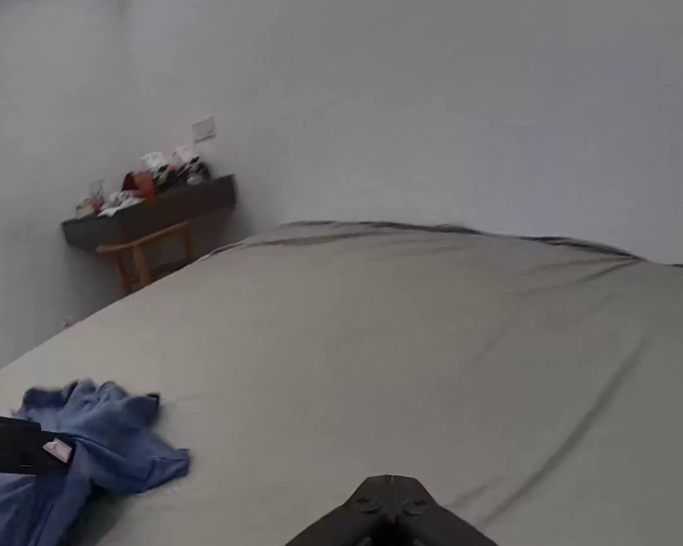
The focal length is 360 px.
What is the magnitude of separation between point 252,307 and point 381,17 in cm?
102.8

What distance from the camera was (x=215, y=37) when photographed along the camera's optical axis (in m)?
1.453

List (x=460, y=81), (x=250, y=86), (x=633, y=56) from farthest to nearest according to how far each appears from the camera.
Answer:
(x=250, y=86) > (x=460, y=81) > (x=633, y=56)

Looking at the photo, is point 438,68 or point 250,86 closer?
point 438,68

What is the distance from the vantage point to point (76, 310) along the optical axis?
1.882 meters

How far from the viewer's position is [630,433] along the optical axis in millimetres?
311

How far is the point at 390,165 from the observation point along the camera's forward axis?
1.248 metres

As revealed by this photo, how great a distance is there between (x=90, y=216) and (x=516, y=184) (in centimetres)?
171.0

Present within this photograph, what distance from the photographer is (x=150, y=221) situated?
4.467 feet

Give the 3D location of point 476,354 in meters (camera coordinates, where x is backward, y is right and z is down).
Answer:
(-0.519, 0.206, 0.121)

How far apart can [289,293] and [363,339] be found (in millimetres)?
292

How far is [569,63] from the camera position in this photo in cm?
80.7

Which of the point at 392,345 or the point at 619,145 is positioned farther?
the point at 619,145

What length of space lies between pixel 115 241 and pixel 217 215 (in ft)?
2.041

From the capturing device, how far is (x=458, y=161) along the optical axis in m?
1.112

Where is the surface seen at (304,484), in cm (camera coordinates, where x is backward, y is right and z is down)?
(-34.1, -4.4, 21.9)

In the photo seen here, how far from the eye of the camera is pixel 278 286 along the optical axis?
888 mm

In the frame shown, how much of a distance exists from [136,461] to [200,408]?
134 millimetres

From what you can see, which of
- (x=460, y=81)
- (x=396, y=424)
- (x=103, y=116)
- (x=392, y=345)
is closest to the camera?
(x=396, y=424)

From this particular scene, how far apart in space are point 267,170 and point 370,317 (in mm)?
1103

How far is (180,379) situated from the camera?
559 millimetres

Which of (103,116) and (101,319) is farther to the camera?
(103,116)

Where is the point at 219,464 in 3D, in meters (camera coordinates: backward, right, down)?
(-0.378, -0.151, 0.219)
